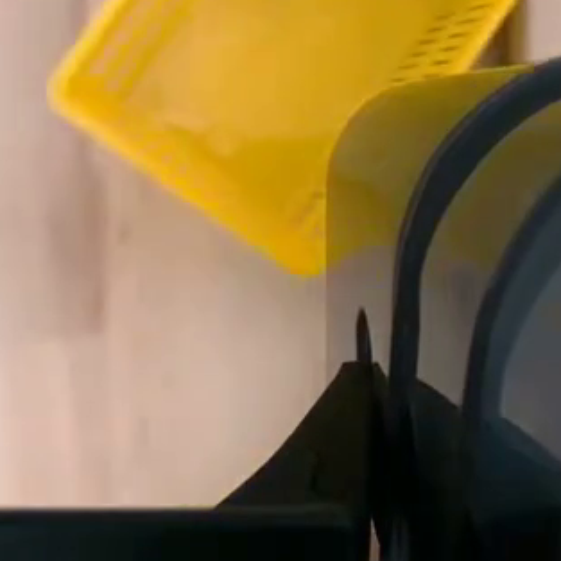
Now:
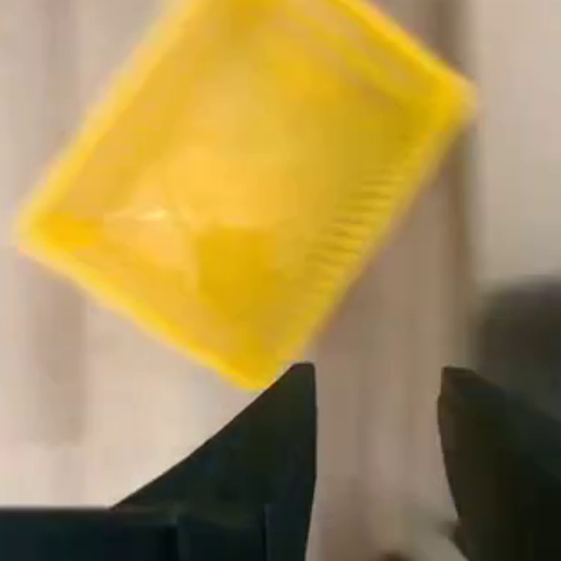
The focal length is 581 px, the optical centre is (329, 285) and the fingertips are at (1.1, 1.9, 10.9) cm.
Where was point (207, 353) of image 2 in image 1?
[236, 225]
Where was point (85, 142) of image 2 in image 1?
[110, 7]
